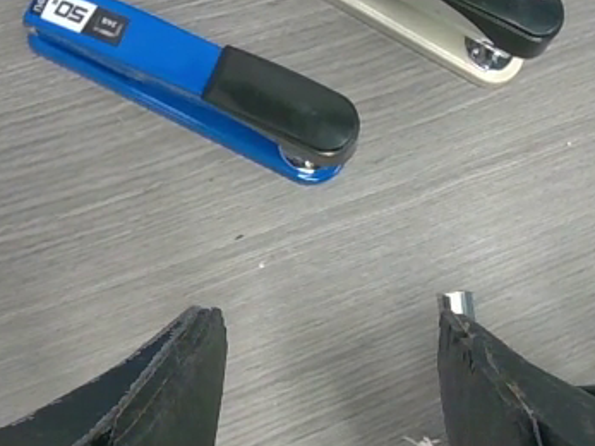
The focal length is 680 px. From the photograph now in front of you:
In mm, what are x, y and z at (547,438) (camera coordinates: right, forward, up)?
(29, 75, -25)

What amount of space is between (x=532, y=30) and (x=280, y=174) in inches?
5.19

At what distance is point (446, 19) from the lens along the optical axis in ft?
1.022

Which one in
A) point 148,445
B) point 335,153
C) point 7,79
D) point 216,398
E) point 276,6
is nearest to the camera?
point 148,445

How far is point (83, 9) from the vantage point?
0.916 ft

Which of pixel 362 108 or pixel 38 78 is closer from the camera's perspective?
pixel 38 78

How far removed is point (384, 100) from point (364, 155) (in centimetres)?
3.0

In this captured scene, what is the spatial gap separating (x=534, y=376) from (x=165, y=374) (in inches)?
2.20

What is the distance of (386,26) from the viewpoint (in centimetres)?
33.7

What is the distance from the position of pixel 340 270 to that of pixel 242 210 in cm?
5.6

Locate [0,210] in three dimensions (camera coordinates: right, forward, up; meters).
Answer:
(-0.131, 0.308, 0.006)

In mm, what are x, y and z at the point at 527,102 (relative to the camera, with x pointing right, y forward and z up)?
(123, 353, 64)

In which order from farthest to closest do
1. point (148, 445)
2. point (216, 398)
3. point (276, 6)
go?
point (276, 6) > point (216, 398) > point (148, 445)

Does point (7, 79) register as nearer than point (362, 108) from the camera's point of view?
Yes

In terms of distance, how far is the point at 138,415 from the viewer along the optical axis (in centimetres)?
8.9

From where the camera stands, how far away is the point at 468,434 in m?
0.112

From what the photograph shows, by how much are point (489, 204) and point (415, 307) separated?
67 mm

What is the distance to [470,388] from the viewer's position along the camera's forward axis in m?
0.110

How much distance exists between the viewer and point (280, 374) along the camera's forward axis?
0.327 metres

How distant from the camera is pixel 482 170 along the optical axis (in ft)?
1.140

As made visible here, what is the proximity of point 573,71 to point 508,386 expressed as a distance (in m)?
0.308

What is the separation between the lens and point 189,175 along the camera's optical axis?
1.056 feet

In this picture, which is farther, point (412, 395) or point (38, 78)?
point (412, 395)
